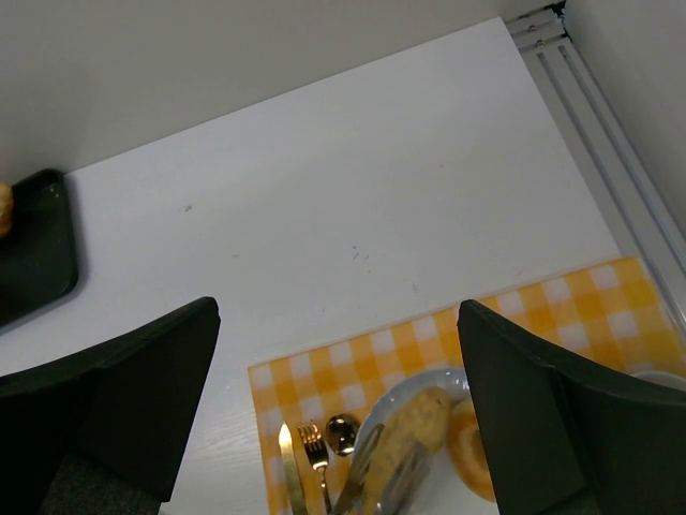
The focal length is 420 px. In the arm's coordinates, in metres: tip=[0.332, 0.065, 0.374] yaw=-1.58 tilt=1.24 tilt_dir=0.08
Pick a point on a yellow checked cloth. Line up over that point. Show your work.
Yellow checked cloth: pixel (601, 311)
Spot straight below the gripper: (426, 377)
Offset right in the image ≈ 0.184 m
Offset up in the image ≈ 0.065 m
Image right, in the arm's axes = (cos(yaw), sin(yaw)) = (cos(-1.58), sin(-1.58)) = (-0.009, -1.000)
Image up, in the arm's axes = (-sin(yaw), cos(yaw)) = (1.000, -0.009)
Move = offset right × image right + offset up × image up = 0.184 × (-0.009, -1.000) + 0.065 × (1.000, -0.009) = (0.063, -0.185) m
Goal = tip + move = (0.332, 0.065) + (0.063, -0.185) = (0.395, -0.120) m
Distance to move = √(0.063² + (-0.185)²) = 0.195 m
Already lined up (within 0.02 m)? 0.195 ≥ 0.02, so no
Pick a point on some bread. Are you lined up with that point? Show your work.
Bread: pixel (465, 445)
Spot straight below the gripper: (426, 377)
Offset right in the image ≈ 0.035 m
Offset up in the image ≈ -0.064 m
Image right, in the arm's axes = (cos(yaw), sin(yaw)) = (cos(-1.58), sin(-1.58)) = (-0.009, -1.000)
Image up, in the arm's axes = (-sin(yaw), cos(yaw)) = (1.000, -0.009)
Move = offset right × image right + offset up × image up = 0.035 × (-0.009, -1.000) + (-0.064) × (1.000, -0.009) = (-0.064, -0.034) m
Goal = tip + move = (0.332, 0.065) + (-0.064, -0.034) = (0.268, 0.031) m
Distance to move = √((-0.064)² + (-0.034)²) = 0.072 m
Lined up (within 0.02 m)? 0.072 ≥ 0.02, so no
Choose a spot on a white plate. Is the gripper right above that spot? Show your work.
White plate: pixel (444, 494)
Spot straight below the gripper: (426, 377)
Offset right in the image ≈ 0.009 m
Offset up in the image ≈ -0.112 m
Image right, in the arm's axes = (cos(yaw), sin(yaw)) = (cos(-1.58), sin(-1.58)) = (-0.009, -1.000)
Image up, in the arm's axes = (-sin(yaw), cos(yaw)) = (1.000, -0.009)
Move = offset right × image right + offset up × image up = 0.009 × (-0.009, -1.000) + (-0.112) × (1.000, -0.009) = (-0.112, -0.008) m
Goal = tip + move = (0.332, 0.065) + (-0.112, -0.008) = (0.220, 0.057) m
Distance to move = √((-0.112)² + (-0.008)²) = 0.112 m
Lined up (within 0.02 m)? 0.112 ≥ 0.02, so no
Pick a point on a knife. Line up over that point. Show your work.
Knife: pixel (294, 485)
Spot straight below the gripper: (426, 377)
Offset right in the image ≈ -0.154 m
Offset up in the image ≈ -0.111 m
Image right, in the arm's axes = (cos(yaw), sin(yaw)) = (cos(-1.58), sin(-1.58)) = (-0.009, -1.000)
Image up, in the arm's axes = (-sin(yaw), cos(yaw)) = (1.000, -0.009)
Move = offset right × image right + offset up × image up = -0.154 × (-0.009, -1.000) + (-0.111) × (1.000, -0.009) = (-0.110, 0.155) m
Goal = tip + move = (0.332, 0.065) + (-0.110, 0.155) = (0.222, 0.220) m
Distance to move = √((-0.110)² + 0.155²) = 0.190 m
Already lined up (within 0.02 m)? 0.190 ≥ 0.02, so no
